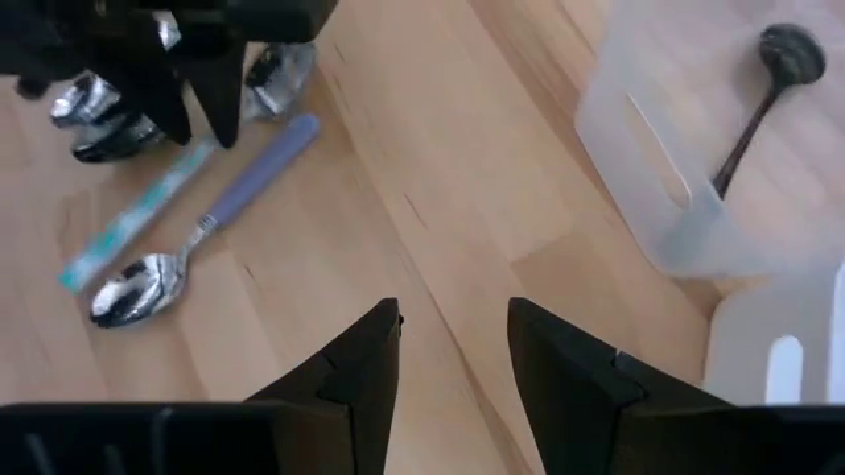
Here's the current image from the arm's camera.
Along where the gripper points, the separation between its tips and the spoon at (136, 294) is 11.4cm.
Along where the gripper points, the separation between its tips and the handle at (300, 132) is 17.4cm.
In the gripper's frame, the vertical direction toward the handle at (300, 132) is up.
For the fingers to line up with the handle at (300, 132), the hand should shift 8.4cm to the left.
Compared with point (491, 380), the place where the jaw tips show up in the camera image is higher.
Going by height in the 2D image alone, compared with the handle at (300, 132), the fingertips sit lower.
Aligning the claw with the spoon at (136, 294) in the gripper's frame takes 16.8cm to the left and 5.6cm down.
